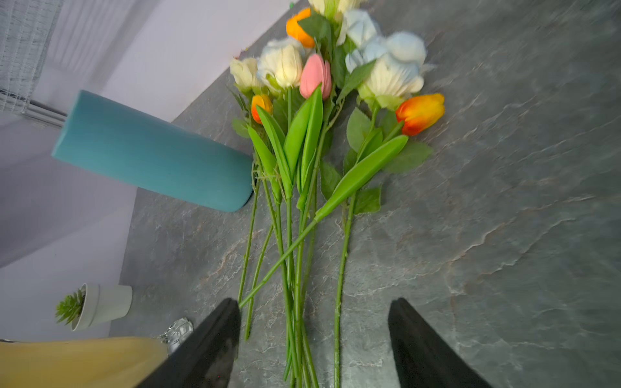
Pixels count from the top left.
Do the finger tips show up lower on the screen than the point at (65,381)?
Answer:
no
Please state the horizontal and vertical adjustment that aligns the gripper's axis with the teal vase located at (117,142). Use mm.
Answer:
left 203 millimeters, then up 28 millimeters
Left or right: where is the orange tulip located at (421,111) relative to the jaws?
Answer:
right
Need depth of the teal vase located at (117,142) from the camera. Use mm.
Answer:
225 millimeters
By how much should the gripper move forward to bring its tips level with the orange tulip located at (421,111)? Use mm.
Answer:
153 millimeters
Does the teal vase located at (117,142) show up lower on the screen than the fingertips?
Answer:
no
